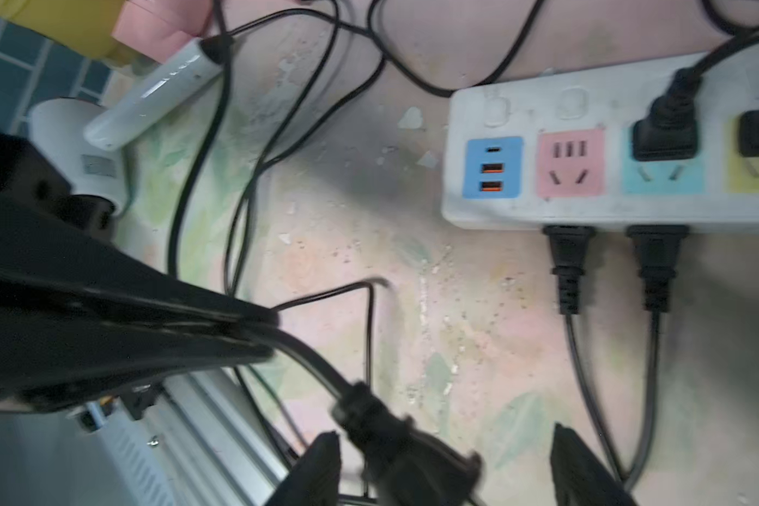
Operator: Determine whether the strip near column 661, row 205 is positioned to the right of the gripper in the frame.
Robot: Yes.
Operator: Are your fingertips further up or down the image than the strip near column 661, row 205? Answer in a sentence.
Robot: In the image, the fingertips appear further down.
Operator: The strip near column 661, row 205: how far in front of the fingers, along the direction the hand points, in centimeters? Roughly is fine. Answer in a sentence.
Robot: In the gripper's forward direction, the gap from the tips to the strip near column 661, row 205 measures 10 centimeters.
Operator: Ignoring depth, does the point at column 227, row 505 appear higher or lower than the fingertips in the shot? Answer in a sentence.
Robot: In the shot, the point at column 227, row 505 appears lower than the fingertips.
